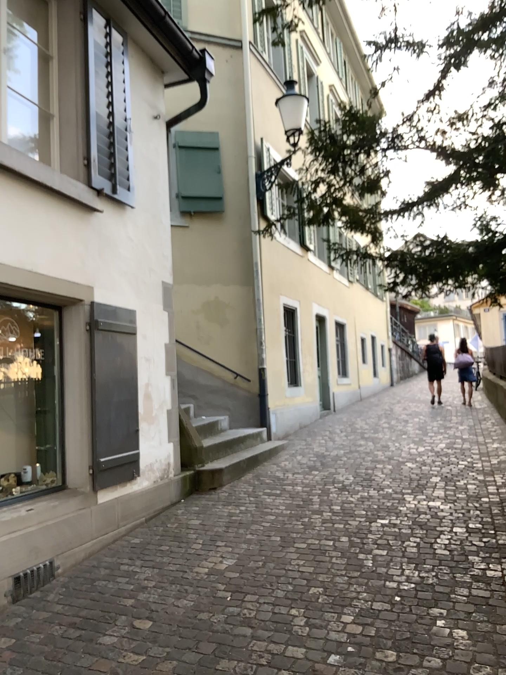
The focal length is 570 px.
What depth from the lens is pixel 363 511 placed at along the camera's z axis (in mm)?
4898

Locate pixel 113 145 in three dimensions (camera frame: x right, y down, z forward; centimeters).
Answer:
(-118, -159, 475)

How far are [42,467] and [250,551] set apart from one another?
5.53 feet

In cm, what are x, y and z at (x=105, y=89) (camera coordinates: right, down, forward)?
(-124, -206, 475)

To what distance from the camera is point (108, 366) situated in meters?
4.51

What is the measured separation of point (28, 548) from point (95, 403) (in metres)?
1.17

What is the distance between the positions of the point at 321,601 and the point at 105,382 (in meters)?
2.28

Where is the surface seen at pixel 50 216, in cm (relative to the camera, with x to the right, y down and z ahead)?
(-146, -85, 406)

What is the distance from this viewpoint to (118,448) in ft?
14.9

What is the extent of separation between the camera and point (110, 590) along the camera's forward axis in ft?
11.5

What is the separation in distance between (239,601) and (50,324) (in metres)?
2.37

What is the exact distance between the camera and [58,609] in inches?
130

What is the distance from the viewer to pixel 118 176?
15.7 feet

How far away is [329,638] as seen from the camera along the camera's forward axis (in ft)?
9.51

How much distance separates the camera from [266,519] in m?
4.80

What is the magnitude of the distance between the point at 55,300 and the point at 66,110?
5.08 ft

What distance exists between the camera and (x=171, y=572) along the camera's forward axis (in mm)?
3779
